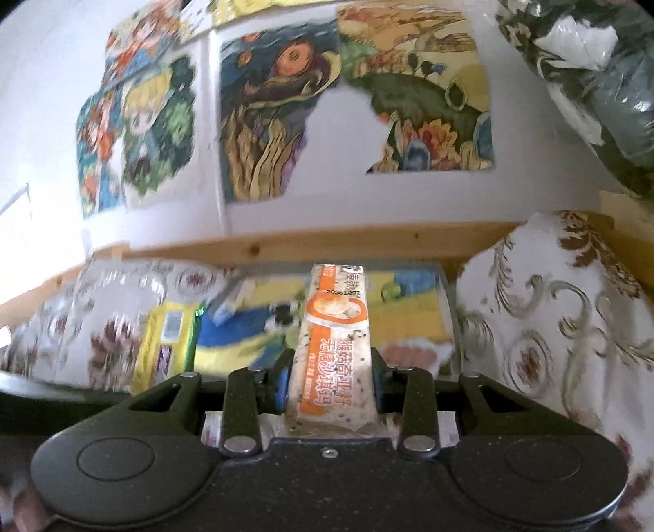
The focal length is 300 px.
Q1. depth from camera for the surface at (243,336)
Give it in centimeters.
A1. 43.7 cm

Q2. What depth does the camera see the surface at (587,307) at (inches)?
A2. 8.2 in

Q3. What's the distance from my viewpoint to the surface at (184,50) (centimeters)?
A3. 49.0 cm

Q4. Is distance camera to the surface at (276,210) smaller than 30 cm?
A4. no

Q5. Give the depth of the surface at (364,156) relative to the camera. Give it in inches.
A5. 20.3 in

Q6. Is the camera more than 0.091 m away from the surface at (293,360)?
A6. yes

